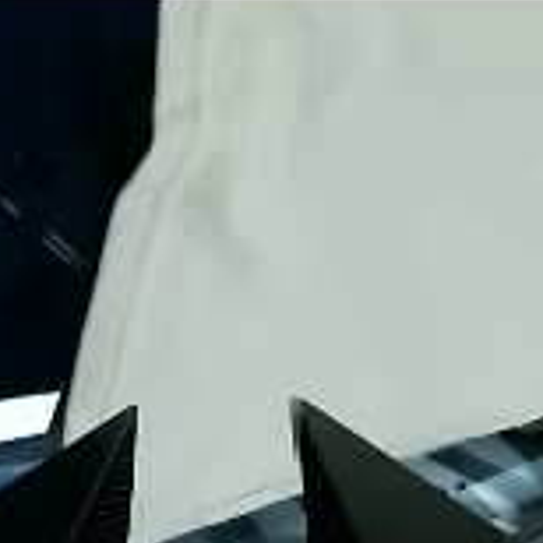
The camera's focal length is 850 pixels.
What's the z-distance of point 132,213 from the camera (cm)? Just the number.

27.2

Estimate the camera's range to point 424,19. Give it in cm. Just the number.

31.3

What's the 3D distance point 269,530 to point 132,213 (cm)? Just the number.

20.3

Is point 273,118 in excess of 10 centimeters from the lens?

Yes.

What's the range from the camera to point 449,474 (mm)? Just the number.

498

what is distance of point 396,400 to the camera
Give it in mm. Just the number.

430

